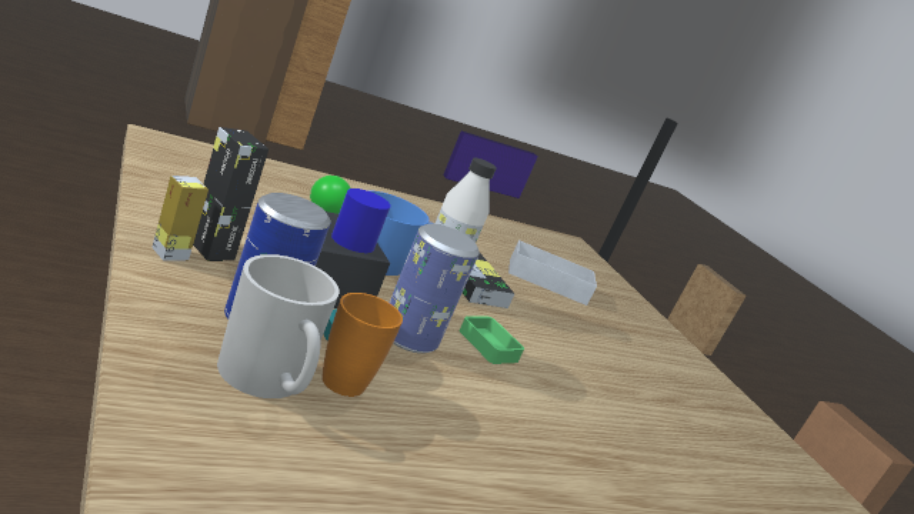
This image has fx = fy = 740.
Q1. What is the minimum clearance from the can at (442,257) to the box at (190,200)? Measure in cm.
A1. 20.6

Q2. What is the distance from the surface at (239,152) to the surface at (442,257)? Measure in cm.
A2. 22.4

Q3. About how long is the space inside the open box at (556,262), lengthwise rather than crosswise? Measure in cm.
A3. 12.1

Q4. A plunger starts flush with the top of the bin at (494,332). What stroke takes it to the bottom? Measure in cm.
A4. 1.5

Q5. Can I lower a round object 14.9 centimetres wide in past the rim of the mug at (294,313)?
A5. Nope

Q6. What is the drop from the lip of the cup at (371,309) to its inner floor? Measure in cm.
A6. 7.4

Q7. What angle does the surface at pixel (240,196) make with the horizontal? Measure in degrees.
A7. 90

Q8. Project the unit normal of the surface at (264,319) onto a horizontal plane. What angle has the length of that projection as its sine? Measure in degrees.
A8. 89

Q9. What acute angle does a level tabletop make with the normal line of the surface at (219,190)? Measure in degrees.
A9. 1

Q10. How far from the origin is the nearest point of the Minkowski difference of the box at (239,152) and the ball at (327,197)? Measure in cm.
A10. 18.5

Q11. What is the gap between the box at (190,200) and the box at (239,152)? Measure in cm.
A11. 1.9

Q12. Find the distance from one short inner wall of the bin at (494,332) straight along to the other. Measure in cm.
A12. 6.2

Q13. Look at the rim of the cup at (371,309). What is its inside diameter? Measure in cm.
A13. 5.2

